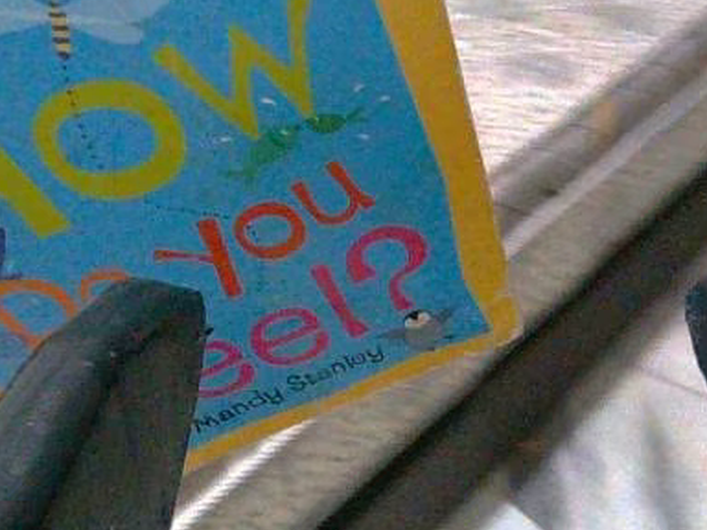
How much distance separates the camera from the surface at (529, 0)?
=> 888 millimetres
How much is the distance from the surface at (78, 46) to the surface at (529, 0)?
=> 835 millimetres
Is the surface at (41, 396) nearer than 200 millimetres to the camera or not?
=> yes
What is the Euclidean distance between the surface at (610, 166) and the surface at (450, 63)?
=> 636 millimetres
How far off is the surface at (450, 63) from whoever took this picture?
=> 167 millimetres
What depth does the camera see the surface at (595, 459) at?
=> 903 millimetres
Please identify which of the surface at (170, 295) and the surface at (78, 46) is nearest the camera.
=> the surface at (170, 295)
